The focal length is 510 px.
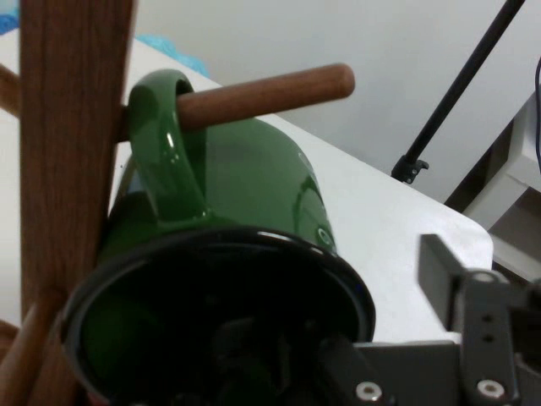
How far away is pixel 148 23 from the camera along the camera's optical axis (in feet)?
3.214

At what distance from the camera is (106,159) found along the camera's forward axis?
144 mm

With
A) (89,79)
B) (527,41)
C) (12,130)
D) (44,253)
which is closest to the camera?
(89,79)

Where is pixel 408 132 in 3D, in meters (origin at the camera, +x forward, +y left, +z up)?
(0.998, -0.268, 0.136)

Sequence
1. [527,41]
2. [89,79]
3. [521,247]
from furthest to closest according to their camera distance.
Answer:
[521,247]
[527,41]
[89,79]

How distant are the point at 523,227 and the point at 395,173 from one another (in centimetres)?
58.7

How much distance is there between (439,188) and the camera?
107.6 cm

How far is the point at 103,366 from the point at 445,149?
0.945m

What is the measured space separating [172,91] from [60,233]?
5.6 centimetres

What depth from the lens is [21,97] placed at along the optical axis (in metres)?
0.129

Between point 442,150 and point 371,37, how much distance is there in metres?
0.272

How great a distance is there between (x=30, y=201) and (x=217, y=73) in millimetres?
906

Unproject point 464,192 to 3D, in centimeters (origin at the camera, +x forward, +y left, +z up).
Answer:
(142.6, -53.6, 2.8)

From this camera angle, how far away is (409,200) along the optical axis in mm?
580

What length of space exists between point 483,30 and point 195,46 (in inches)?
20.18

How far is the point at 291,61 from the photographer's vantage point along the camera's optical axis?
95.8 centimetres

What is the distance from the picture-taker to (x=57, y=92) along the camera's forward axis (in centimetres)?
12.8

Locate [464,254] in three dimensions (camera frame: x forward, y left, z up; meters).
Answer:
(0.547, -0.205, -0.055)

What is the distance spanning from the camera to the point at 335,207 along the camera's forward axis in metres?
0.533

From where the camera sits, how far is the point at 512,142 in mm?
1038

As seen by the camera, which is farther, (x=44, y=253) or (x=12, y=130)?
(x=12, y=130)

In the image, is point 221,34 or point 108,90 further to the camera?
point 221,34

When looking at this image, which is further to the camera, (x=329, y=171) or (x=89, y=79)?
(x=329, y=171)
